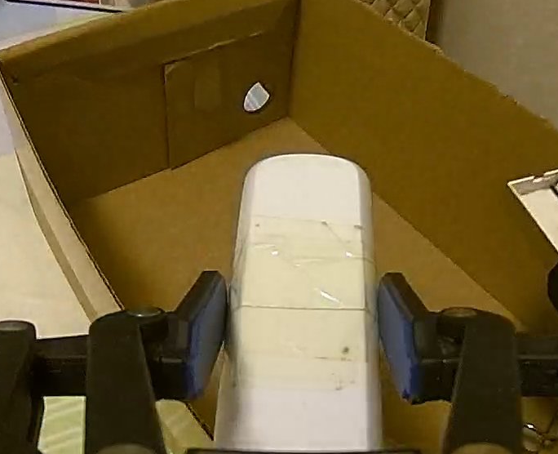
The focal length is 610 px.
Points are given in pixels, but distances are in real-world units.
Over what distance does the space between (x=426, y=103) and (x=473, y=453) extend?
0.30 meters

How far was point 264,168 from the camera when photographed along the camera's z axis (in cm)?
17.9

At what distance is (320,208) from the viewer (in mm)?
169

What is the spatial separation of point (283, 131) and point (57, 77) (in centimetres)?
19.0

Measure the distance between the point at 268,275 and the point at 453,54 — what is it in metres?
0.87

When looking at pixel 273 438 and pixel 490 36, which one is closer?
pixel 273 438

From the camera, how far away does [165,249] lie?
0.38 metres

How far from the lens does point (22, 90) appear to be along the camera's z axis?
0.31 m

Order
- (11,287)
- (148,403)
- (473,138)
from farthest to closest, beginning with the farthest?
(11,287) > (473,138) > (148,403)

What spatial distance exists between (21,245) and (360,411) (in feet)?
0.99

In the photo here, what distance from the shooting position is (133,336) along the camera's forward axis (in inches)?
3.87

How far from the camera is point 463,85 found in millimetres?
309

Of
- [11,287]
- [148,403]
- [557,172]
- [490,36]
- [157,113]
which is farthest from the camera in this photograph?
[490,36]

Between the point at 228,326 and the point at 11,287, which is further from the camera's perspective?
the point at 11,287

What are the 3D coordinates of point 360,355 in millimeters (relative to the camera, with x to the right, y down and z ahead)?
(19, 31, 142)

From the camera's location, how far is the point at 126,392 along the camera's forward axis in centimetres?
8.1

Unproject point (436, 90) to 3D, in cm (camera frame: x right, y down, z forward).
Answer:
(8.9, -7.6, 32.9)

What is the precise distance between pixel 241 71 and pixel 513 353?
1.134 feet

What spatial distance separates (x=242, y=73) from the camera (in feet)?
1.34

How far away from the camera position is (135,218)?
1.280 feet

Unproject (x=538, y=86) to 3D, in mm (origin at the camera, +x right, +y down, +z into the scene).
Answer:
(375, -194, 806)

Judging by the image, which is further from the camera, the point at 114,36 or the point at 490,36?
the point at 490,36

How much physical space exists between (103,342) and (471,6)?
2.946 ft
